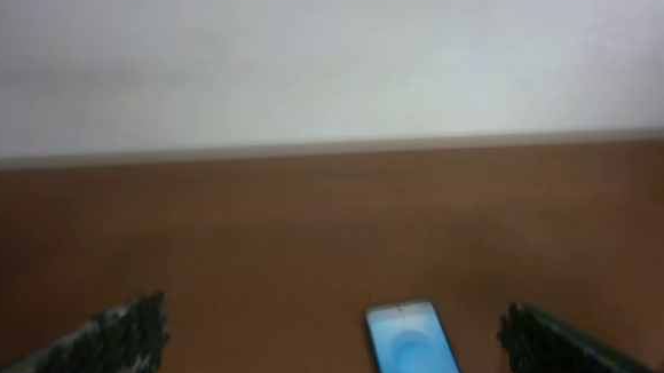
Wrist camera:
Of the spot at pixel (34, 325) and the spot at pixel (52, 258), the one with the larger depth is the spot at pixel (52, 258).
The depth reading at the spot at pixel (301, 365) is 13.9 inches.
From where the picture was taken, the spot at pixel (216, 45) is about 18.5 inches away.
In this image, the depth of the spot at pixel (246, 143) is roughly 22.7 inches.
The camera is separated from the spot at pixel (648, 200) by 21.2 inches.
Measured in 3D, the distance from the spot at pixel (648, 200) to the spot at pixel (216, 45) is 25.7 inches.
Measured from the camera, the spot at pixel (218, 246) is 17.8 inches away.
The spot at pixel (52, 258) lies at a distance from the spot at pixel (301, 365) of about 12.4 inches.
